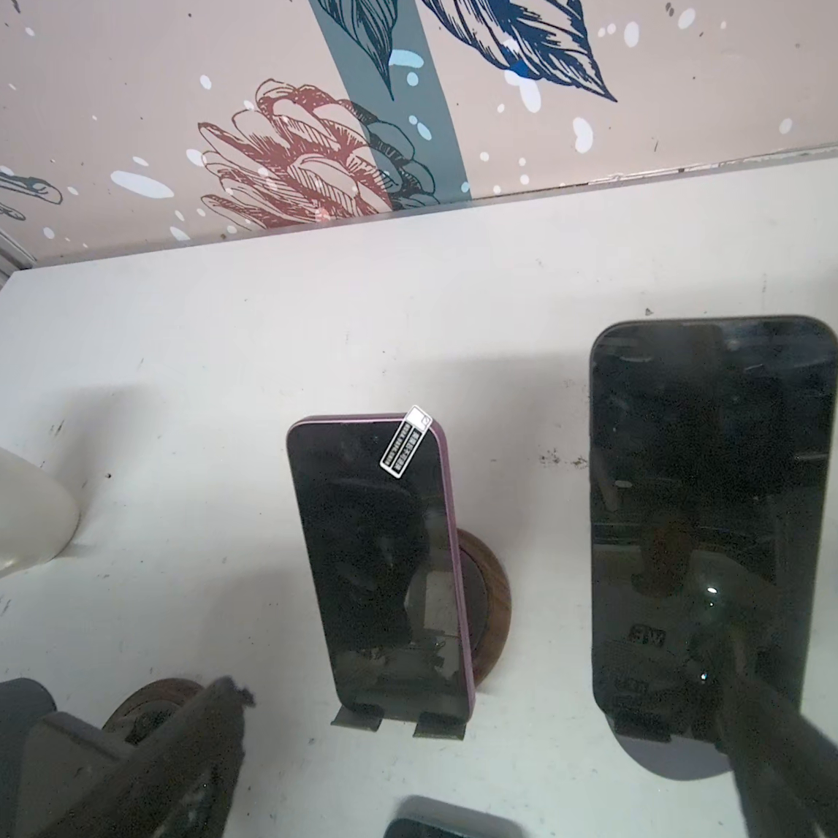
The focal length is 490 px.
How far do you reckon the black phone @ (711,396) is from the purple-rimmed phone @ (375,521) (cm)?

Close to 14.0 cm.

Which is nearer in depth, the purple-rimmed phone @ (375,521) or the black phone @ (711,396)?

The black phone is nearer.

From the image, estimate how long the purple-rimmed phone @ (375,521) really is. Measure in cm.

Roughly 14.5 cm at its longest.

